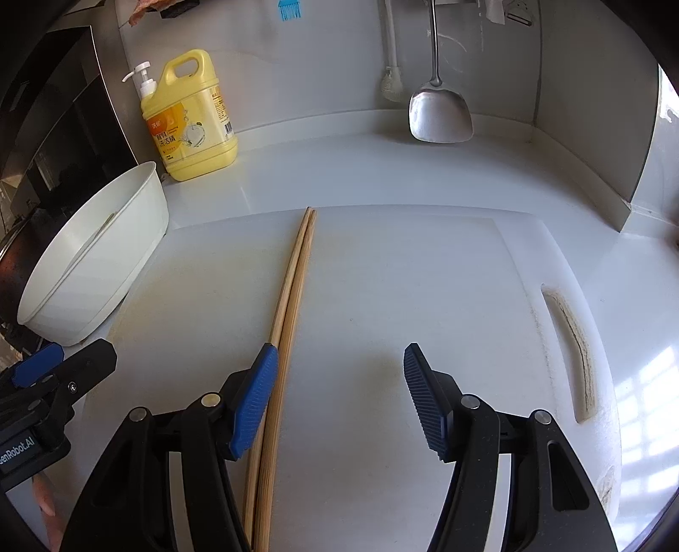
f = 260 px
Give me the range from the camera to the white cutting board at (403, 276). Report lengths in mm.

163 millimetres.

is pixel (366, 357) more distant from the lens than pixel (542, 186)
Yes or no?

No.

330 millimetres: is pixel (467, 332) farther than that from the camera? Yes or no?

No.

What's the distance from my viewpoint to pixel (493, 297) (mm)?

144 millimetres.

camera to pixel (275, 83) longer than camera to pixel (501, 263)? Yes or no?

Yes.

For this image, determine the depth of pixel (454, 278). Report lengths in mm.

157 millimetres.

what's the real distance the white cutting board at (403, 276) to pixel (275, 83)
Report lengths in mm.

397 millimetres.

